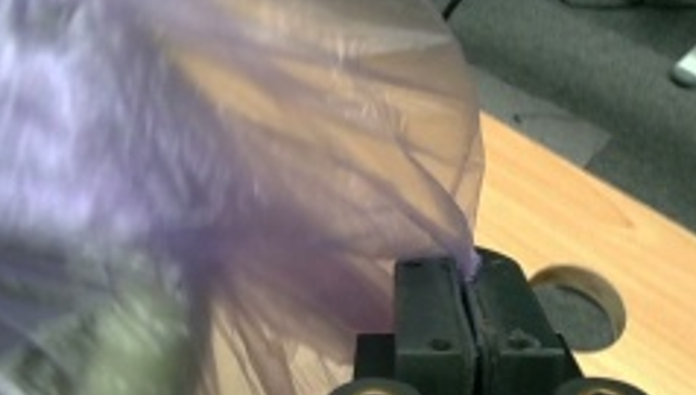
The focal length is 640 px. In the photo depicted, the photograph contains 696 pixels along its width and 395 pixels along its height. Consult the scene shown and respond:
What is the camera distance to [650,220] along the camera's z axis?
0.330 m

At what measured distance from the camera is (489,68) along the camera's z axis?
4.828ft

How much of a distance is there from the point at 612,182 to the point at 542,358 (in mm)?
1269

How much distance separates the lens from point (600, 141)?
1.315 meters

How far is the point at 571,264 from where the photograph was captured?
31.1cm

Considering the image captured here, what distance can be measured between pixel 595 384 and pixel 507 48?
5.070 feet

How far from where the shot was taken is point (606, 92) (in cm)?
141.8

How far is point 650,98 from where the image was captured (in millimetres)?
1408

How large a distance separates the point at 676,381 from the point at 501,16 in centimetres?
146.4

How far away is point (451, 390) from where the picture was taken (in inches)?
2.97

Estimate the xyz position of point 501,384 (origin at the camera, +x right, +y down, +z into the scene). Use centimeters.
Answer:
(1.9, 2.3, 7.5)

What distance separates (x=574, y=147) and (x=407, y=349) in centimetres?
131.8

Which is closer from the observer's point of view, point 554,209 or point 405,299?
point 405,299

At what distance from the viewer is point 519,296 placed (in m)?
0.091

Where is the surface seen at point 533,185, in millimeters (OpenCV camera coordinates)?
(103, -6, 346)

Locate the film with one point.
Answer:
[220,118]
